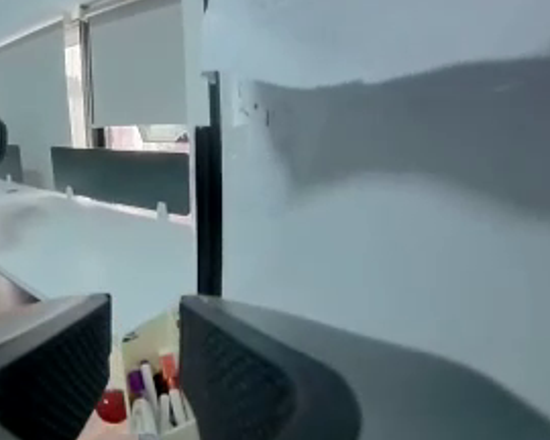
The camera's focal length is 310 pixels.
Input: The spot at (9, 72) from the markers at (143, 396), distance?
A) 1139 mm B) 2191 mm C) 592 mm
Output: B)
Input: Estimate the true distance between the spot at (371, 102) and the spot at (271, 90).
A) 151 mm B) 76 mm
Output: B)
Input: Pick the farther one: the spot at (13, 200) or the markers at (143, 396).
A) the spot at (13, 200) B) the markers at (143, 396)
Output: A)
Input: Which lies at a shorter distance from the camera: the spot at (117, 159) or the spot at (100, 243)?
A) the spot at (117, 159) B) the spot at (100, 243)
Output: B)
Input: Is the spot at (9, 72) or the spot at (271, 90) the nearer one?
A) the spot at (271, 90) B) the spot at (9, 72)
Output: A)
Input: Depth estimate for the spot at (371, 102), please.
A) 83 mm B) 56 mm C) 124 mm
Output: C)
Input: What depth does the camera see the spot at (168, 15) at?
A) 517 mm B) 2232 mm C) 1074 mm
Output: C)
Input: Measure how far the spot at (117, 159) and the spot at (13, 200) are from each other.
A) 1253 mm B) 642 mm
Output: B)
